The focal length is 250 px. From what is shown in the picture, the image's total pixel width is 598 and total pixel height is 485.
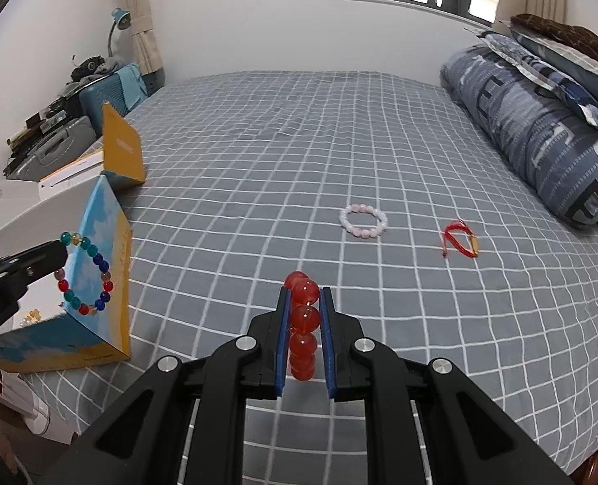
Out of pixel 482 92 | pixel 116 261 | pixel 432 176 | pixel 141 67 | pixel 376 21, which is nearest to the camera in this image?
pixel 116 261

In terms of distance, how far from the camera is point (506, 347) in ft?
0.688

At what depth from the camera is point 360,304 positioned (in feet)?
0.890

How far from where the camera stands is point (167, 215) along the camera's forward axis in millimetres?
390

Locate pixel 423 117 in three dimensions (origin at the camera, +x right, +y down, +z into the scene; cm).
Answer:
(41.4, -41.6, 69.9)

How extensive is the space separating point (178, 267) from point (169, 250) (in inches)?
1.47

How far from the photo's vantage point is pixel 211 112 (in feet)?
2.518

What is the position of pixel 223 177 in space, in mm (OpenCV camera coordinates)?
(-150, -126, 471)

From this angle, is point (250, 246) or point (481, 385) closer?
point (481, 385)

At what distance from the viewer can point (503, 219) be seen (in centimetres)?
35.6

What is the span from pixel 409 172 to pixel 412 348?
1.214 ft

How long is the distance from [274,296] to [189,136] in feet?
1.967

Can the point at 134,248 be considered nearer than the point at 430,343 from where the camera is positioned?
No

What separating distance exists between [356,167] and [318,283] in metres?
0.297

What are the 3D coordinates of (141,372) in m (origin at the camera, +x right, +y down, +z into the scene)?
(-0.176, 0.147, 0.215)

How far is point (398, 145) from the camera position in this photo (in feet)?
1.872

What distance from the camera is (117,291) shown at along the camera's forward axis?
0.254 meters

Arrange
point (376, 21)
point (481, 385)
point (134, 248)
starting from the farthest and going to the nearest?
point (376, 21) → point (134, 248) → point (481, 385)

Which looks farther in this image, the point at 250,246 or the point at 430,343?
the point at 250,246

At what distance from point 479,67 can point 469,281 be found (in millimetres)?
822

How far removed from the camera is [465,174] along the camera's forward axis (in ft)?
1.562

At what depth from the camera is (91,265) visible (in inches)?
8.15

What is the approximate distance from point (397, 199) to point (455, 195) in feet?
0.437
